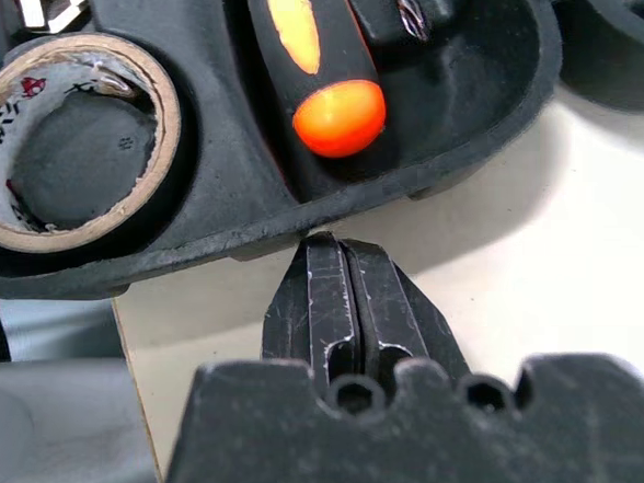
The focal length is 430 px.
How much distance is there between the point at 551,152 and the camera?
119 millimetres

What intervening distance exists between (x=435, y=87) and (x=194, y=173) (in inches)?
2.63

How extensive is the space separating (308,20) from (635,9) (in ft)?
0.267

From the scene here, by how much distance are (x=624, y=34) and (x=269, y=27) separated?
8.3 centimetres

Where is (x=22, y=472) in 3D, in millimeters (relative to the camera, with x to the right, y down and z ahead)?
(-159, 123, 225)

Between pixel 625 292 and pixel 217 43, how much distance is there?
0.385 feet

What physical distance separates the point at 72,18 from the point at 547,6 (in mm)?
124

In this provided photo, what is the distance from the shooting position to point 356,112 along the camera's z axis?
9.8 cm

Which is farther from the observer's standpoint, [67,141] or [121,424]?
[121,424]

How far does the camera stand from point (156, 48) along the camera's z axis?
4.12 inches

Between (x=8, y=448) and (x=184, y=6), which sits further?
(x=8, y=448)

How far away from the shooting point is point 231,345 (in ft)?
0.364

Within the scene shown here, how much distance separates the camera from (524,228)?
11.4 cm

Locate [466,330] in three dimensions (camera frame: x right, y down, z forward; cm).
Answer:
(3.6, 2.2, 10.9)

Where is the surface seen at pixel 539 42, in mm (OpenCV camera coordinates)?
(46, -43, 93)

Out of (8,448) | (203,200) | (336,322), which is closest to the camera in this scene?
(336,322)

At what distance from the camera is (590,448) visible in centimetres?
4.2

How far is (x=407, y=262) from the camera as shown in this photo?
0.114 m

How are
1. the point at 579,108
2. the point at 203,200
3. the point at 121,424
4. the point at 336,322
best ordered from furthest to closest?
the point at 121,424 → the point at 579,108 → the point at 203,200 → the point at 336,322

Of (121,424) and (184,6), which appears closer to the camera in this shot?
(184,6)

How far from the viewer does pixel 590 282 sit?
11.0 cm

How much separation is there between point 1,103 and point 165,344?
71mm

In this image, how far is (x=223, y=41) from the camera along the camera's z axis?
10.4cm
